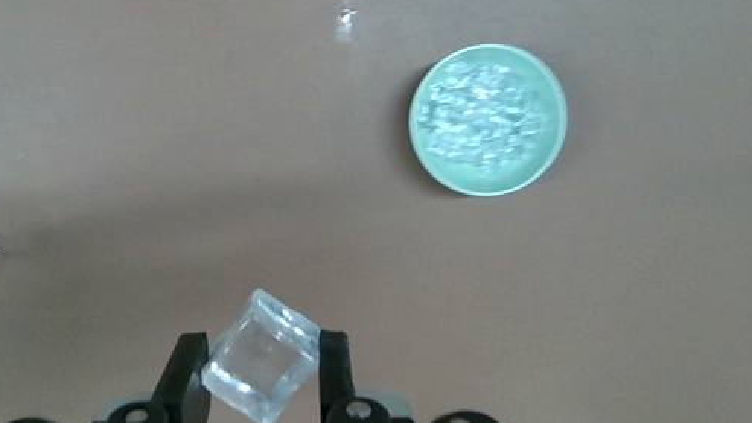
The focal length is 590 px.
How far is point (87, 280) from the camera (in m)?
0.613
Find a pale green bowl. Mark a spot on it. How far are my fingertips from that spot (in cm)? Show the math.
Where the fingertips would meet: pixel (261, 364), depth ≈ 16.4 cm
Pale green bowl: pixel (460, 177), depth ≈ 54.6 cm
Forward = object depth - fingertip depth = 54.6 - 16.4 = 38.2 cm
Right of the fingertips ≈ 15.9 cm
Down from the fingertips ≈ -3.5 cm
Distance = √(forward² + right² + down²) = √(38.2² + 15.9² + (-3.5)²) = 41.5 cm
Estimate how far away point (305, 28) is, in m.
0.573
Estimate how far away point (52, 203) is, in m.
0.607
